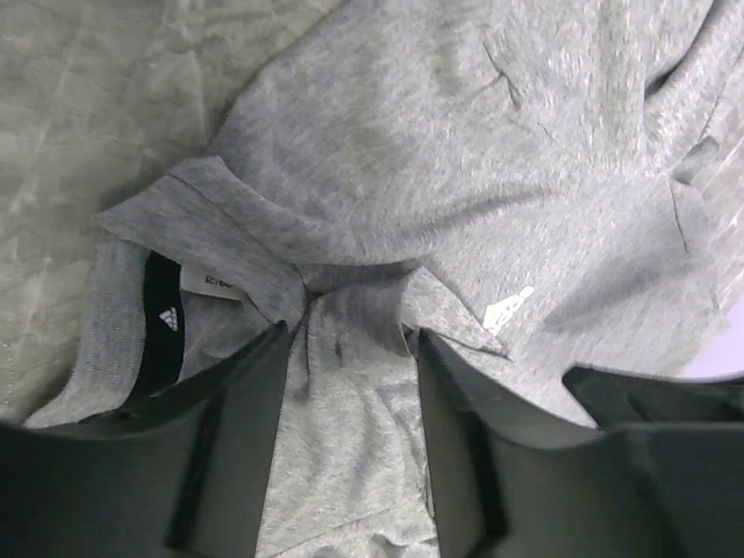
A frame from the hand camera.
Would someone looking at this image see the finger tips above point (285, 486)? Yes.
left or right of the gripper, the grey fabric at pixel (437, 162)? Right, no doubt.
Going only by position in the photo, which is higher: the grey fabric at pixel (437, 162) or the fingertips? The grey fabric at pixel (437, 162) is higher in the photo.
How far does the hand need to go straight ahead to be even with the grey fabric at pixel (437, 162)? It's 69mm.
